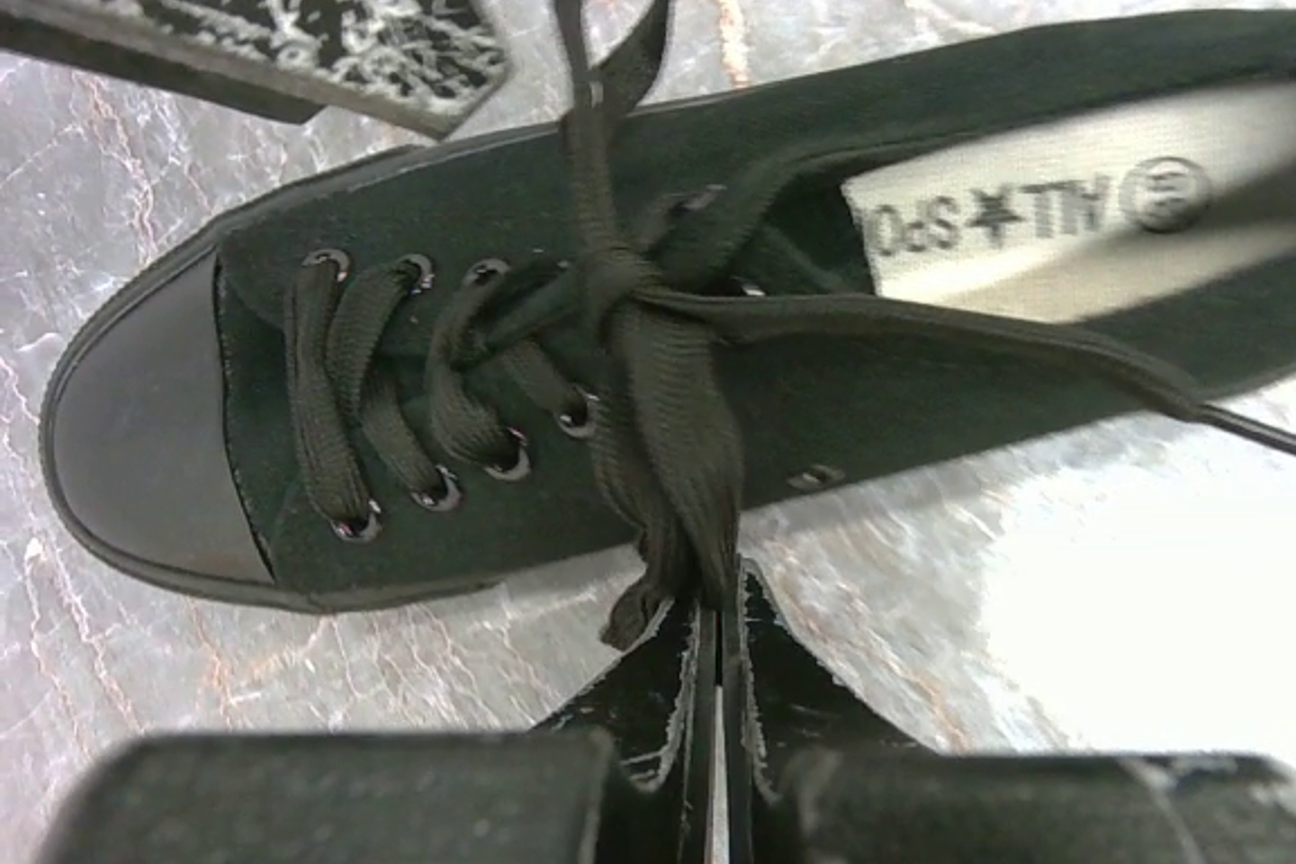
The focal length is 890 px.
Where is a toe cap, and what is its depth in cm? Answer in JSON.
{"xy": [138, 462], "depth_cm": 16.0}
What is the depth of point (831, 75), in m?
0.143
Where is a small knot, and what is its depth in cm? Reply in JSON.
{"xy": [617, 271], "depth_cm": 11.7}
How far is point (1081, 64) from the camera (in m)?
0.122
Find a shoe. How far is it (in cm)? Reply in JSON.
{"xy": [433, 372], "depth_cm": 14.6}
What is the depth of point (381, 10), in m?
0.082
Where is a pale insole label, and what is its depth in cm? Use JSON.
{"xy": [1087, 214], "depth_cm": 15.2}
